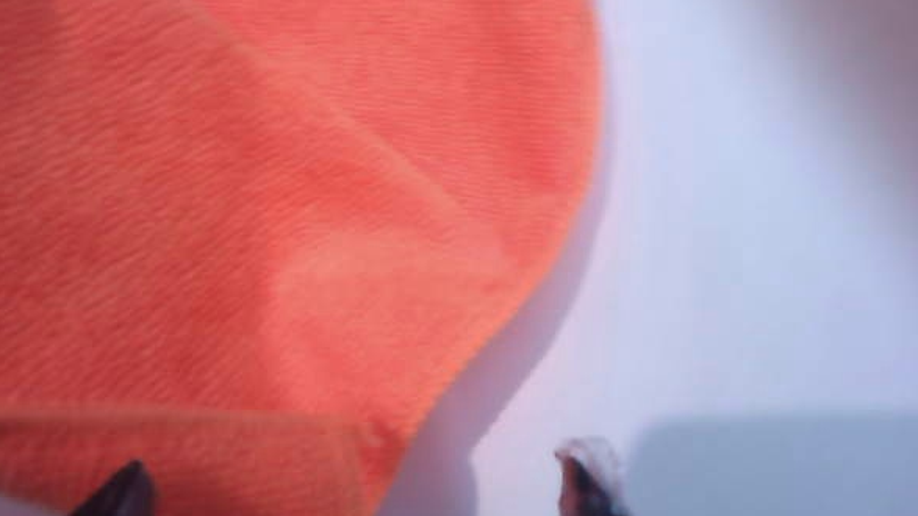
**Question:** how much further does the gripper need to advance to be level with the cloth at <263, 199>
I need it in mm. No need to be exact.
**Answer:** 78 mm

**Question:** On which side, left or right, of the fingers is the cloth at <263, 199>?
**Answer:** left

